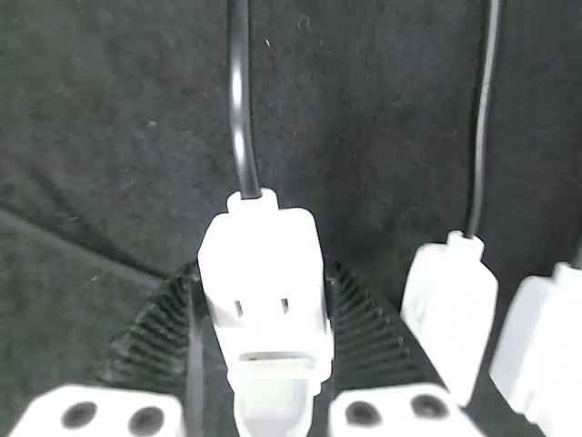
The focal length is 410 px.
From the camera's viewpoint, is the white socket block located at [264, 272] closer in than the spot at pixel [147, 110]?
yes

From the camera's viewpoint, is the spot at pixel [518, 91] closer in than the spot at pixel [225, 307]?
no

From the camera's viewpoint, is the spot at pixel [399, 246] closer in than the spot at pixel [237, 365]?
no

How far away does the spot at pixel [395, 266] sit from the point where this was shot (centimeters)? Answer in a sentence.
As far as I can tell, the spot at pixel [395, 266] is 15.4 centimetres from the camera.

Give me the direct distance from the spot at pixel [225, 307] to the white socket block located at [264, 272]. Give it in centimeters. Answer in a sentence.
Going straight from the spot at pixel [225, 307] to the white socket block located at [264, 272] covers 1.5 centimetres.

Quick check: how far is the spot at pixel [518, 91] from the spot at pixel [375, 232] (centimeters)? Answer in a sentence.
Measured point to point, the spot at pixel [518, 91] and the spot at pixel [375, 232] are 6.5 centimetres apart.

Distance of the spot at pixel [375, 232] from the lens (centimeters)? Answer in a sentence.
The camera sees the spot at pixel [375, 232] at a depth of 15.0 centimetres.

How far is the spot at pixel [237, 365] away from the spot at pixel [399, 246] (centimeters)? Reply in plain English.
Straight-line distance, the spot at pixel [237, 365] to the spot at pixel [399, 246]: 7.3 centimetres.

